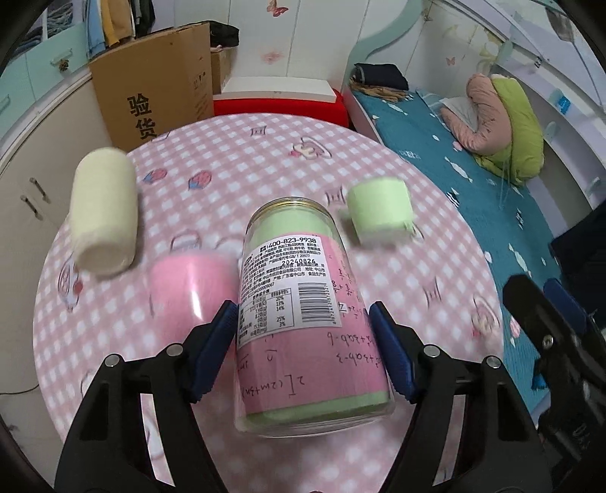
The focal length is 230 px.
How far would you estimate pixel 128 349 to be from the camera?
0.447 feet

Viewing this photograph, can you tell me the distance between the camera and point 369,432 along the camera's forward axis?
0.129 metres

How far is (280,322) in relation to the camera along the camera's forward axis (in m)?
0.086

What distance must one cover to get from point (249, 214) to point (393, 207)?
5.22 inches

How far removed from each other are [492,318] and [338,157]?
0.276 meters

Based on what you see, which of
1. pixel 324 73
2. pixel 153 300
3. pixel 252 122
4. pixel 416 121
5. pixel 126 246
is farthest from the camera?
pixel 324 73

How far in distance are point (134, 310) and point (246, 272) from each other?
0.129 meters

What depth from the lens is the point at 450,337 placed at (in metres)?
0.176

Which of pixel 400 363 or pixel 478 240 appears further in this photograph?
pixel 478 240

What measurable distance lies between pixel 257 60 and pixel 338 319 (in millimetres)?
1561

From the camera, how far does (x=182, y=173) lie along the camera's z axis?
0.240m

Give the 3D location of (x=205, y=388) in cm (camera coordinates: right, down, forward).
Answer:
(-3.5, 5.2, 6.7)

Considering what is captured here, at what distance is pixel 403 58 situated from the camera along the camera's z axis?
106.7 centimetres

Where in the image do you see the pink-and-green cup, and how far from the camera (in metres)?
(303,303), 0.090 metres

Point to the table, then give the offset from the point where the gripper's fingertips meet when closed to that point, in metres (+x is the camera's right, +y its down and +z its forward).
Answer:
(265,159), offset (-0.045, -0.136, 0.135)

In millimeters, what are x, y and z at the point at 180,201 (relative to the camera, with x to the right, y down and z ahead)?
(-130, -45, 219)

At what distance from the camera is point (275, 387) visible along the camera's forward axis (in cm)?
6.9

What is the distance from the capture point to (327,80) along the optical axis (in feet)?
4.123

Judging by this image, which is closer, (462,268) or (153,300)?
(153,300)
